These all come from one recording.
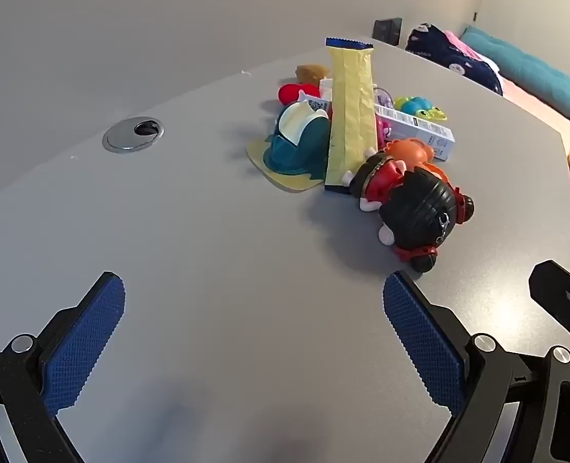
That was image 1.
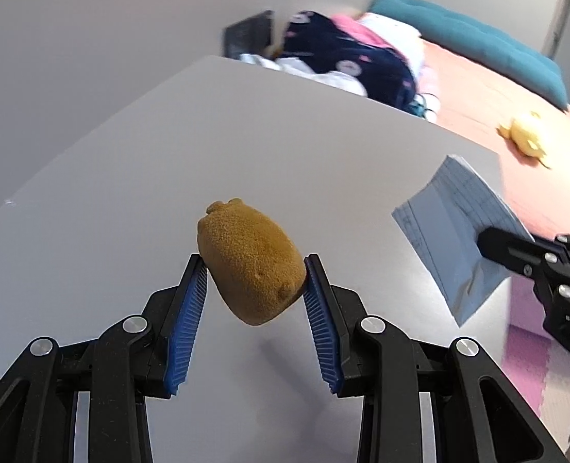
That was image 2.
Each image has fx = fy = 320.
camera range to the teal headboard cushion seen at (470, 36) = 136.2 cm.
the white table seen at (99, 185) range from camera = 27.8 cm.
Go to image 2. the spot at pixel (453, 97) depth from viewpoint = 105.6 cm.
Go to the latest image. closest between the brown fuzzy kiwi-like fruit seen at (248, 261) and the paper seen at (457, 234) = The brown fuzzy kiwi-like fruit.
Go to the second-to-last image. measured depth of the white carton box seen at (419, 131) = 29.7 cm.
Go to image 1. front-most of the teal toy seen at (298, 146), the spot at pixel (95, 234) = The spot at pixel (95, 234).
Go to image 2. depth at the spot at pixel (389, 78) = 54.2 cm.
